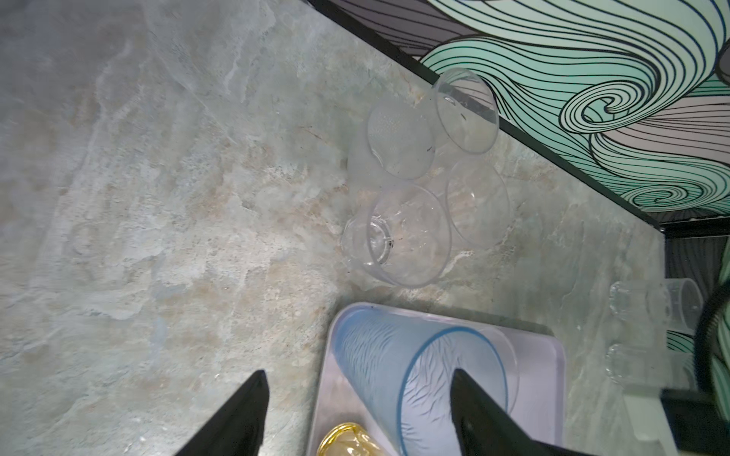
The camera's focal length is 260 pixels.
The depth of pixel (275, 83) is 27.3cm.
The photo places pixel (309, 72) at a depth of 29.0cm.
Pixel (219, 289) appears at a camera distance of 23.3cm.
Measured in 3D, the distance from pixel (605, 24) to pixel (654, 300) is 56.0cm.
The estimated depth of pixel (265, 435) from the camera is 23.5cm.
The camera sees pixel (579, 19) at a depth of 29.7cm.
